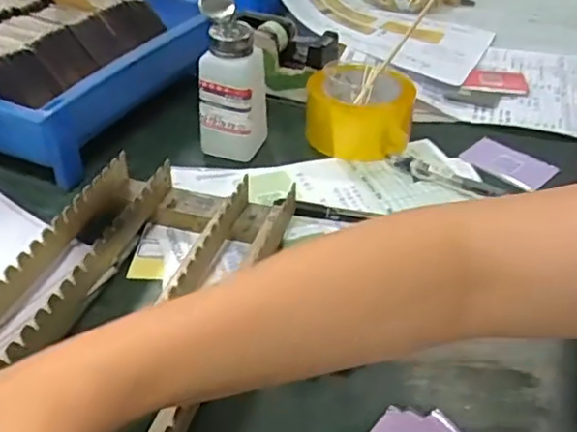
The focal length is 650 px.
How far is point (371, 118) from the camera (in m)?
0.624
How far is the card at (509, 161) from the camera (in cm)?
65.7
